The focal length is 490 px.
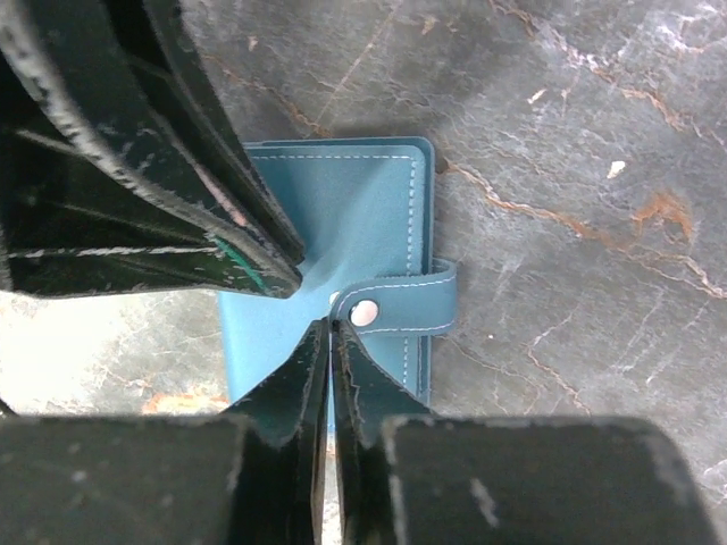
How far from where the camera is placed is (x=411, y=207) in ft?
0.504

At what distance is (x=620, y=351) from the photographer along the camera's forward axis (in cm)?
17.3

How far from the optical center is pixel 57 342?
0.714ft

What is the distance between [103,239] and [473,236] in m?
0.114

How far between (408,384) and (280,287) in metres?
0.058

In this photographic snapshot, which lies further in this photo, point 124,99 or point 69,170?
point 69,170

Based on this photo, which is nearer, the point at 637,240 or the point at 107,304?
the point at 637,240

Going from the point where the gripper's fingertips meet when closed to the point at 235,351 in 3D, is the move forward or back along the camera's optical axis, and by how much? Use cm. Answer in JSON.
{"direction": "forward", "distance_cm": 2.9}

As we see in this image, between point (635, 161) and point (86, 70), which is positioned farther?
point (635, 161)

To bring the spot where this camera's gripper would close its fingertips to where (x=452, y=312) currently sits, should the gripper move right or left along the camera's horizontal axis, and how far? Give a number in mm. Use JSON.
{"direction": "right", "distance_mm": 39}

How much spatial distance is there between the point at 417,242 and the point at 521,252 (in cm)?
3.8

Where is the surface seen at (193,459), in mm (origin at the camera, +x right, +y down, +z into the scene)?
(-11, 12, 31)

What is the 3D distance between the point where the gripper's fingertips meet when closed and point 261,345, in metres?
0.038

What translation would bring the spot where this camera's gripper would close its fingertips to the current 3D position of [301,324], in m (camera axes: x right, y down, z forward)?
(-0.011, 0.001, 0.021)

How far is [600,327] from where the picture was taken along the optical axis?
0.172 metres

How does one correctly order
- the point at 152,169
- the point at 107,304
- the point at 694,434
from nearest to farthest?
the point at 152,169
the point at 694,434
the point at 107,304

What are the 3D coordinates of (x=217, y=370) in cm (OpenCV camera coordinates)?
(-6.2, 4.2, 20.6)

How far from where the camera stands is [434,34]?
15.2 cm

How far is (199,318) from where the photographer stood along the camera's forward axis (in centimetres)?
19.9

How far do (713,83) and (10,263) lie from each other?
19.2 cm

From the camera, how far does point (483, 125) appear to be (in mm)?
158

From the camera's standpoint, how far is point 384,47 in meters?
0.155

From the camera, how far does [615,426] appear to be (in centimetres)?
3.4

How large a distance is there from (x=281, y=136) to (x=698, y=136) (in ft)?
0.422

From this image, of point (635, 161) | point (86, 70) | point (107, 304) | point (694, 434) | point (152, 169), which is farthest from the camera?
point (107, 304)

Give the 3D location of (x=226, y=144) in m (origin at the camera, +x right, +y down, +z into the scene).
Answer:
(-0.034, -0.032, 0.121)

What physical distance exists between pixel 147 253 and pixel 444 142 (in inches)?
3.87
